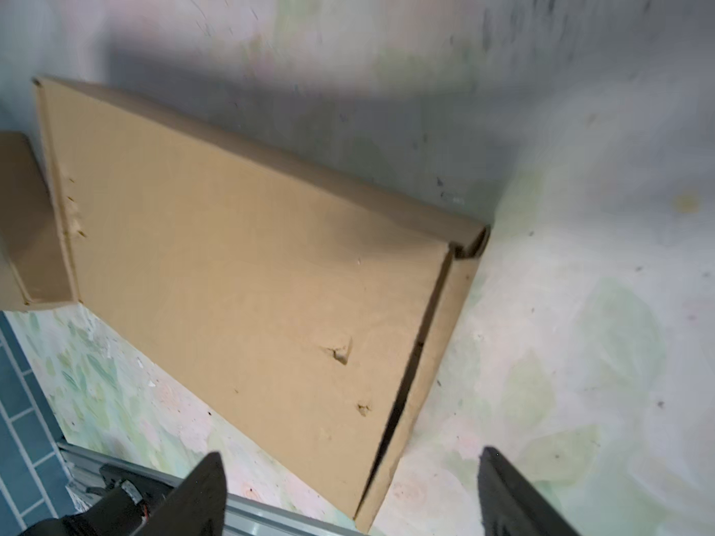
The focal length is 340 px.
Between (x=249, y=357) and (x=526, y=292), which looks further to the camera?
(x=249, y=357)

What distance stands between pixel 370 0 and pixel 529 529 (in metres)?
0.185

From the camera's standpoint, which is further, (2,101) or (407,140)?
(2,101)

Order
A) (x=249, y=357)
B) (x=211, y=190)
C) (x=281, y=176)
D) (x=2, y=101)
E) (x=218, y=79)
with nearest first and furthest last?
(x=281, y=176) → (x=211, y=190) → (x=249, y=357) → (x=218, y=79) → (x=2, y=101)

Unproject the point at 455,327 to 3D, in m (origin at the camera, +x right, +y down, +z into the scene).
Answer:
(0.051, 0.029, 0.183)

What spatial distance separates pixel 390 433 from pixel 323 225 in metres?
0.093

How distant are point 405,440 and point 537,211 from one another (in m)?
0.111

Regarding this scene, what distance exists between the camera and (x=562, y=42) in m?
0.130

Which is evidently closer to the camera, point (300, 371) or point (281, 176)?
point (281, 176)

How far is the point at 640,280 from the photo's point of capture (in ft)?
0.459

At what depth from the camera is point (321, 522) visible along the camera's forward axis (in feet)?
0.968

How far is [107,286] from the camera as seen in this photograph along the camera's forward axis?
0.249m

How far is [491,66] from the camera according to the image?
14.3 centimetres

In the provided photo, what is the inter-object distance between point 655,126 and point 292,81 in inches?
6.29

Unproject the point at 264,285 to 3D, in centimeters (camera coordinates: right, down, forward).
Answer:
(-4.5, 0.8, 16.6)

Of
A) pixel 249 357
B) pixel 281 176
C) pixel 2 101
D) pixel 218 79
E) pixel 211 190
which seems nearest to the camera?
pixel 281 176

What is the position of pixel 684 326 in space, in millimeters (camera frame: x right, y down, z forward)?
(126, 21, 138)

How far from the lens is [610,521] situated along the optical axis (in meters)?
0.174

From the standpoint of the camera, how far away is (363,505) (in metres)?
0.180

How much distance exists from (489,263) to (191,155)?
0.494 ft

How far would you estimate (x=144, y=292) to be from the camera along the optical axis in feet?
0.736

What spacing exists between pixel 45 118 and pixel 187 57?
0.101 meters

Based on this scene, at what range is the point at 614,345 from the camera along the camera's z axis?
0.151 metres
